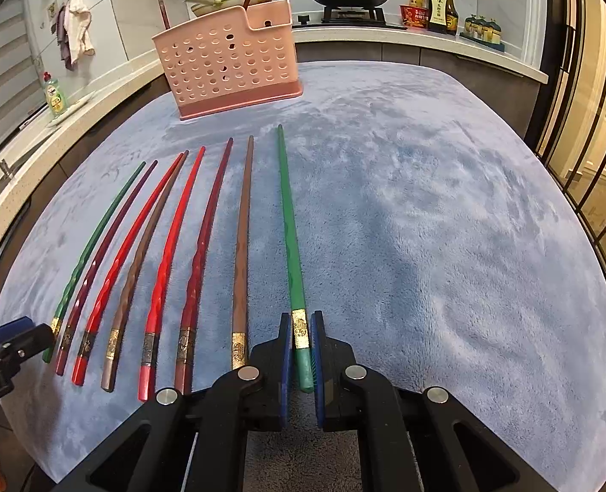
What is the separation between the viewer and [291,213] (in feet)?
0.558

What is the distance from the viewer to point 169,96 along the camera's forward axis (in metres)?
0.473

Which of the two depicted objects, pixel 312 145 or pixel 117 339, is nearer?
pixel 117 339

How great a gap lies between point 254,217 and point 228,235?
0.069 ft

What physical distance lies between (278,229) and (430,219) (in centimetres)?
9.7

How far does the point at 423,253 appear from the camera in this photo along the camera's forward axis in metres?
0.138

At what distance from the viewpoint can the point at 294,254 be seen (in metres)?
0.149

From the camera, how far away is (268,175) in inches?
7.97

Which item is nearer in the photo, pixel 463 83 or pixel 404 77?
pixel 404 77

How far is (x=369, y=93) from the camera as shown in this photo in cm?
30.0

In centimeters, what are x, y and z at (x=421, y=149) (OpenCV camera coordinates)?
(10.4, -8.6, 20.5)

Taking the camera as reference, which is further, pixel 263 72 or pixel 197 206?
pixel 263 72

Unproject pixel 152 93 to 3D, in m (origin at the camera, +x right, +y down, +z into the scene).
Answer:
(-0.451, -0.466, 0.603)

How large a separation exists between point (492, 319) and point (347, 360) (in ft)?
0.287

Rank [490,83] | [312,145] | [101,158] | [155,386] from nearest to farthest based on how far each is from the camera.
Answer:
1. [155,386]
2. [312,145]
3. [101,158]
4. [490,83]

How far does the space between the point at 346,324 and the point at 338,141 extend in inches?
6.52

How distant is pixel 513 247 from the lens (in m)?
0.132

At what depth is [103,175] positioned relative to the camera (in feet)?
0.902

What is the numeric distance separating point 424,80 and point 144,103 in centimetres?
70.8

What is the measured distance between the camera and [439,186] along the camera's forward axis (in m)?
0.172

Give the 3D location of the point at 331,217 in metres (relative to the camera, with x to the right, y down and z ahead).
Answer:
(0.018, -0.018, 0.165)

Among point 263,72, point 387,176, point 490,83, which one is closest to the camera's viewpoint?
point 387,176

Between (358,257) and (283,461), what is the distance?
0.110 m
